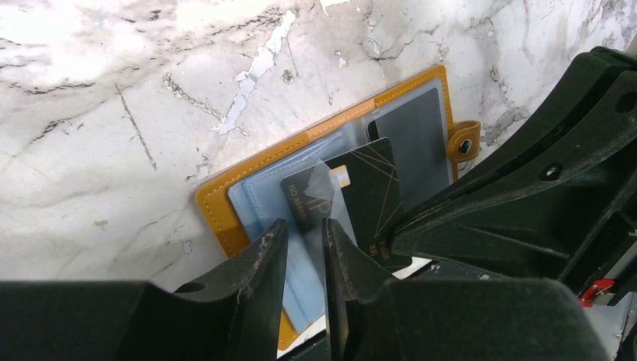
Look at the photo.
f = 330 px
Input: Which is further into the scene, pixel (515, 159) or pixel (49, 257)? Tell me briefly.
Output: Pixel (515, 159) is further away.
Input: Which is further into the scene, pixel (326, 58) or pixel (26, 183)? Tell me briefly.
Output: Pixel (326, 58) is further away.
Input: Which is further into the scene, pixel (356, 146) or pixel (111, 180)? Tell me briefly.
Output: Pixel (356, 146) is further away.
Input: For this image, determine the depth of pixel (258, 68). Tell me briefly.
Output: Maybe 5.3 in.
